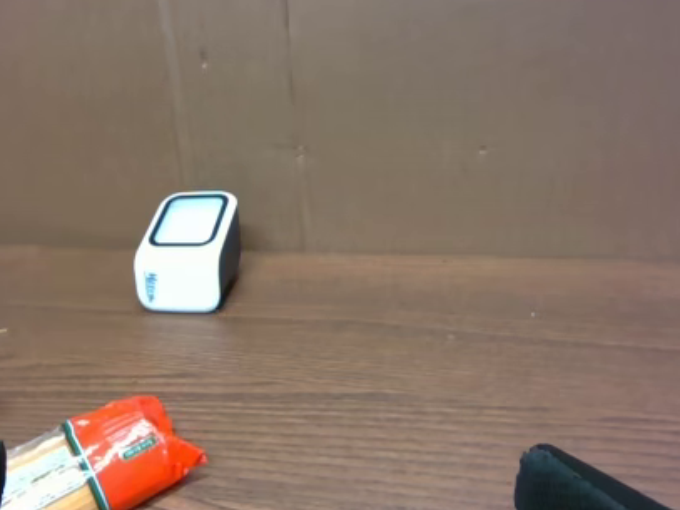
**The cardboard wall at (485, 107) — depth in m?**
0.563 metres

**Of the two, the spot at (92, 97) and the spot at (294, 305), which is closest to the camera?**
the spot at (294, 305)

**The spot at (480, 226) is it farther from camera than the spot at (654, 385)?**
yes

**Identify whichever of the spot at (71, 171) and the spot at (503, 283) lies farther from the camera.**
the spot at (71, 171)

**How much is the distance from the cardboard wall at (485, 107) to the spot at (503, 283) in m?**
0.174 metres

